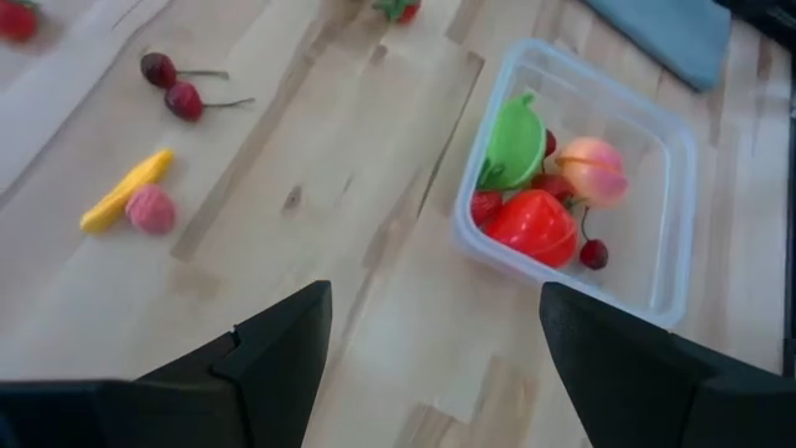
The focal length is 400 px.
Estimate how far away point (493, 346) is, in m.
0.287
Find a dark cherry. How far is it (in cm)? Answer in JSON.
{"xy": [592, 254], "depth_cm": 31.3}
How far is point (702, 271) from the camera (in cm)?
36.5
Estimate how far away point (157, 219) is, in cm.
23.4
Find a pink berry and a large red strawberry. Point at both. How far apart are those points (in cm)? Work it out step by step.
Pink berry: at (153, 208), depth: about 23.1 cm
Large red strawberry: at (536, 227), depth: about 26.2 cm
Difference across the image: about 23.1 cm
Depth difference = 26.2 - 23.1 = 3.1 cm
Straight-line distance = sqrt(difference across the image^2 + depth difference^2) = sqrt(23.1^2 + 3.1^2) = 23.3 cm
